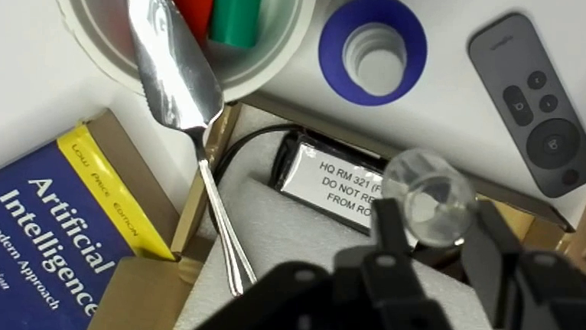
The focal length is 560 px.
1. The remote is how far from the camera?
40.0 cm
2. What would you say the width of the remote is?
4.8 cm
